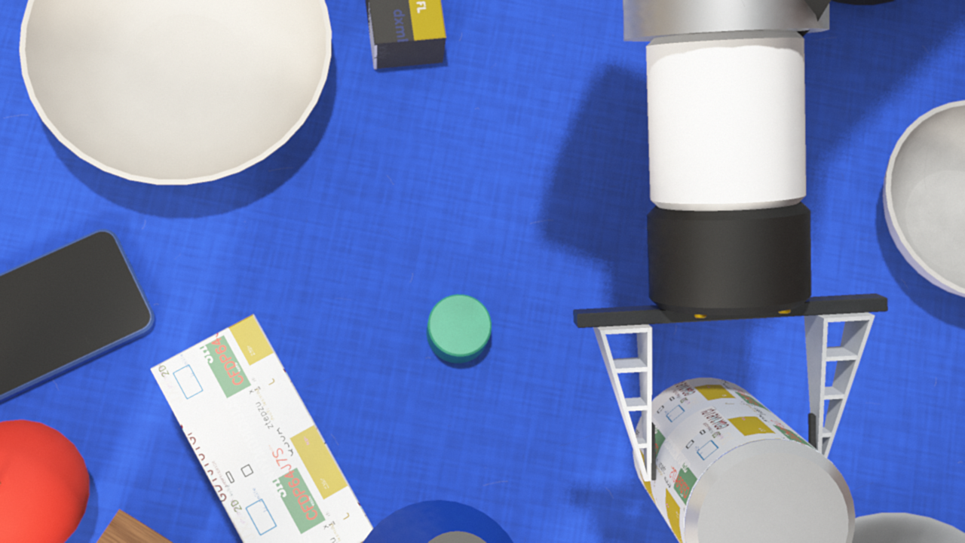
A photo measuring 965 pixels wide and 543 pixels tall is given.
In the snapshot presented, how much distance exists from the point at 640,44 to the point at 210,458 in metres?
0.38

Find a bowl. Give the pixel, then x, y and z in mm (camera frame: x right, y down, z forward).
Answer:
(174, 81), at (-187, -116, 802)

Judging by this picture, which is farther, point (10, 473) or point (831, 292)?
point (831, 292)

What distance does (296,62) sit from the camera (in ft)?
2.61

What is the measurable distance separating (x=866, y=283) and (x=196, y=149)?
0.41m

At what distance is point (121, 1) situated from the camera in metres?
0.81

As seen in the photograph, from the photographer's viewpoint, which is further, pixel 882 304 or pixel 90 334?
pixel 90 334

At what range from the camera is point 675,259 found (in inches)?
20.67

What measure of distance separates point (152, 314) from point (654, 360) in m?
0.29

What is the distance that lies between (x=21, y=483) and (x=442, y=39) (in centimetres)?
34.7

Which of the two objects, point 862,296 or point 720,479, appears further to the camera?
point 862,296

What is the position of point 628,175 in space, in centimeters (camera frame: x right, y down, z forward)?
(9.0, -5.9, 81.5)

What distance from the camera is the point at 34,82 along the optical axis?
754mm

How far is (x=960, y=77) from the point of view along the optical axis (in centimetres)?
85.4

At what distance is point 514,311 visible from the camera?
78.5 cm

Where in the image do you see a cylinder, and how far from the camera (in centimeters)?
(458, 328), 75.7 centimeters

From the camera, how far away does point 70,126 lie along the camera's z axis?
29.93 inches

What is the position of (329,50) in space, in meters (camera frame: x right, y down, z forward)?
(-0.089, -0.130, 0.772)

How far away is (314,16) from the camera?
2.584 feet
